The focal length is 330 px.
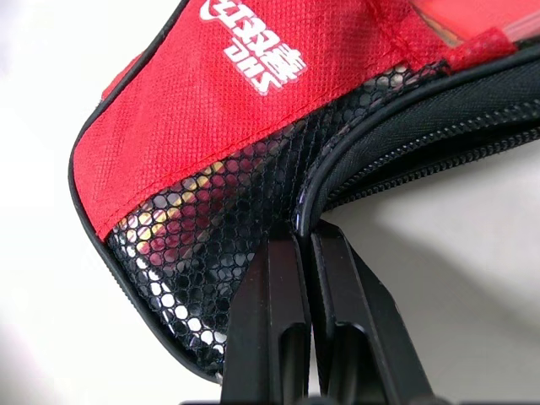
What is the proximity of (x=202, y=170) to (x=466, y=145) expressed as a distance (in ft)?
0.238

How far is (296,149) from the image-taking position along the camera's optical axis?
9.5 cm

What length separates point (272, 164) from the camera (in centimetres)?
9.7

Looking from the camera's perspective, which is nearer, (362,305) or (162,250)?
(362,305)

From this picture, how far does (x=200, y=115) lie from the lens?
0.101 metres

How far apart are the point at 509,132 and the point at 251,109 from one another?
0.225ft

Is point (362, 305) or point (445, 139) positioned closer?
point (362, 305)

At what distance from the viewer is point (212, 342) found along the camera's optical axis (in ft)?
0.317

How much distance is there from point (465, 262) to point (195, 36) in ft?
0.353

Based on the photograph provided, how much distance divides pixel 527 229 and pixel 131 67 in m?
0.139

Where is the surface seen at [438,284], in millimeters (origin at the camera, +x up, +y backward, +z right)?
(-24, -95, 50)

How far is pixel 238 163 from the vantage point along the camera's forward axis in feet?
0.320

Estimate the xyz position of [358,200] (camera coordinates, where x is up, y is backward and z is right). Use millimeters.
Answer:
(1, -109, 30)

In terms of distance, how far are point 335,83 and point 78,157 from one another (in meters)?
0.094

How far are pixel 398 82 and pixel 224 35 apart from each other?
55 mm

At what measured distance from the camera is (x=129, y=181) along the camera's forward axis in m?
0.105

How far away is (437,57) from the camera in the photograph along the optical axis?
0.286ft

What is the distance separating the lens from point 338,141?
8.5 cm

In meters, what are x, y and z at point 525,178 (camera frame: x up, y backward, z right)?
(0.007, -0.094, 0.074)

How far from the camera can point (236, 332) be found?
0.059 metres

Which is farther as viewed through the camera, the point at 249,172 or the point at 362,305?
the point at 249,172
